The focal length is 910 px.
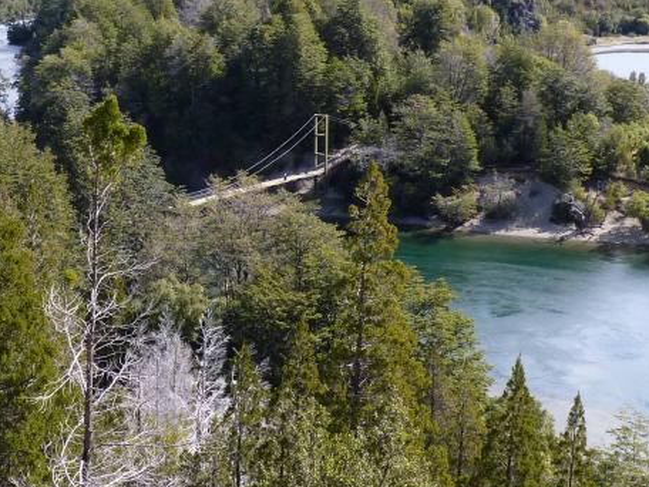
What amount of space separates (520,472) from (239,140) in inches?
2095

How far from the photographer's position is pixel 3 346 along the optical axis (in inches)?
754

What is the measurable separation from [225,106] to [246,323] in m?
42.1

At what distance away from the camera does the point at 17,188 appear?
3778 cm

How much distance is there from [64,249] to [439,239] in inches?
1357

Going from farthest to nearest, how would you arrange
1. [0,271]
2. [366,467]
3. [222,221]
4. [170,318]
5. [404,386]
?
[222,221]
[170,318]
[404,386]
[0,271]
[366,467]

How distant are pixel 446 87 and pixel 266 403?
5166 centimetres

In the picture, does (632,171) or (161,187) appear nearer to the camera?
(161,187)

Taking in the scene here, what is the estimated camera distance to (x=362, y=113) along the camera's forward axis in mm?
70973

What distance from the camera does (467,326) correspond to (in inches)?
1472

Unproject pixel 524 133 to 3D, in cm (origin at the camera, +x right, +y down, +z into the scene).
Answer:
(1461, -830, 6990)

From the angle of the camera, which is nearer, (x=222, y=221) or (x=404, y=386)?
(x=404, y=386)

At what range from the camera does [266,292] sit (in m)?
35.1

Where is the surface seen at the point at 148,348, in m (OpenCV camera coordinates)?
(-6.43, 3.80, 33.27)

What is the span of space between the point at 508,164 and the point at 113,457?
6168 centimetres

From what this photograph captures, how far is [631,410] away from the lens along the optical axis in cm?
3865

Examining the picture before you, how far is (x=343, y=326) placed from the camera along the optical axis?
24219 millimetres

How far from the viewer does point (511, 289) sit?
2115 inches

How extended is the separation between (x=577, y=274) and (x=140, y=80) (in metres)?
38.1

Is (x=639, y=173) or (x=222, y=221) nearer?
(x=222, y=221)

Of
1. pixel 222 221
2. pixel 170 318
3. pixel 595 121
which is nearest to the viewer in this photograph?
pixel 170 318

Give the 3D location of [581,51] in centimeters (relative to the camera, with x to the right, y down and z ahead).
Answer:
(2041, -1551, 7579)

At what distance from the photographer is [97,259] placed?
10.3 m
